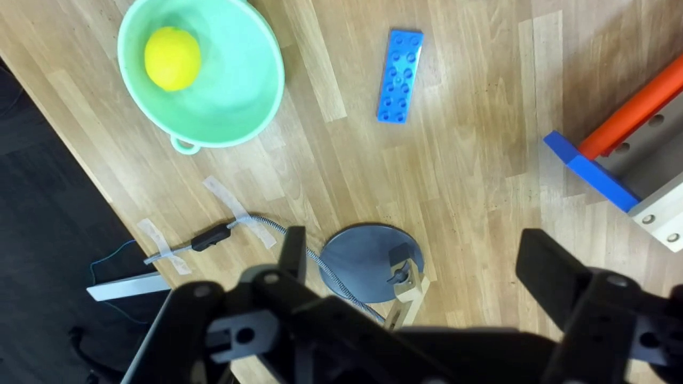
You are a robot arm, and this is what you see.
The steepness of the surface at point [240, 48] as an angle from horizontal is 3°.
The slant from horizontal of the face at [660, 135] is 10°.
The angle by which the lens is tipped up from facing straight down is 33°.
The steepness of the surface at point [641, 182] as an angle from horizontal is 81°.
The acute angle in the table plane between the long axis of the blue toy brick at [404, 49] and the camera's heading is 4°.
